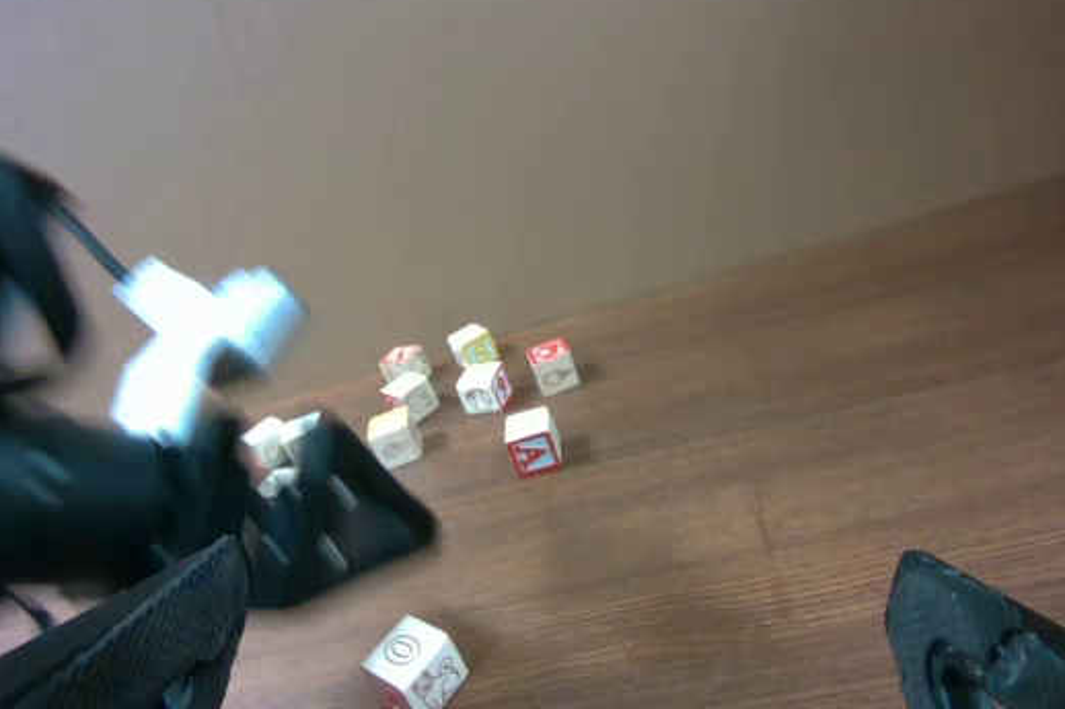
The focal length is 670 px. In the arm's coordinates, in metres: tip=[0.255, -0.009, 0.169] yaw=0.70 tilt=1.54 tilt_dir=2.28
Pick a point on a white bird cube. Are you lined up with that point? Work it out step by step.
White bird cube: pixel (416, 666)
Spot straight below the gripper: below the image
Error right in the image ≈ -0.113 m
Error up in the image ≈ 0.122 m
Image right, in the arm's axes = (cos(yaw), sin(yaw)) = (cos(0.70), sin(0.70)) = (0.765, 0.644)
Image up, in the arm's axes = (-sin(yaw), cos(yaw)) = (-0.644, 0.765)
Move = error right × image right + error up × image up = -0.113 × (0.765, 0.644) + 0.122 × (-0.644, 0.765) = (-0.165, 0.021) m
Target = tip + move = (0.255, -0.009) + (-0.165, 0.021) = (0.090, 0.012) m
Length of the move = √((-0.165)² + 0.021²) = 0.166 m
Lined up (within 0.02 m)? 0.166 ≥ 0.02, so no
